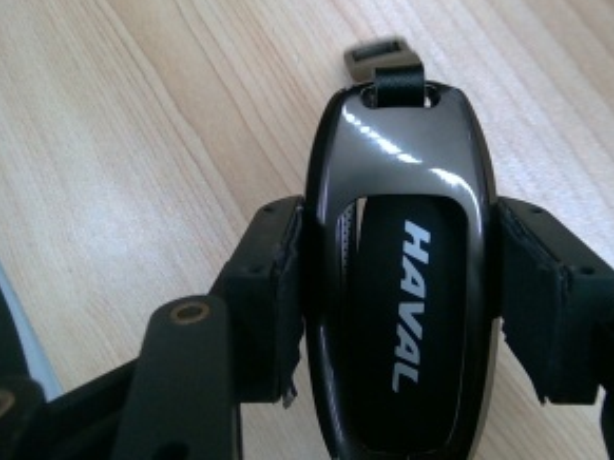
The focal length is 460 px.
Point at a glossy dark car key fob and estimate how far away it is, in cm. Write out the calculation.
Location: (399, 300)
Endpoints: (306, 252), (486, 248)
Span in the image = √((486 - 306)² + (252 - 248)²) = 180 px
Physical span ≈ 3.3 cm
Distance = focal length × physical span / span in the image = 460 × 3.3 / 180 = 8.4 cm
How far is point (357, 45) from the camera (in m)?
0.160
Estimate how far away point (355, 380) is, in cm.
8.6
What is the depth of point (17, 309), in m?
0.168
